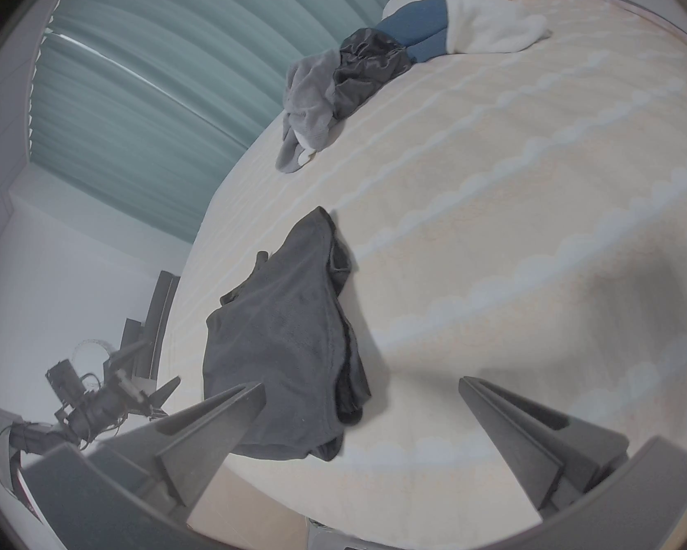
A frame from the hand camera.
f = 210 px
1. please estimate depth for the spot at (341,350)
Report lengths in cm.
14.2 cm
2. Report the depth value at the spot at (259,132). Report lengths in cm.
136.9 cm
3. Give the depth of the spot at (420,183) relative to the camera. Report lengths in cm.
16.6 cm
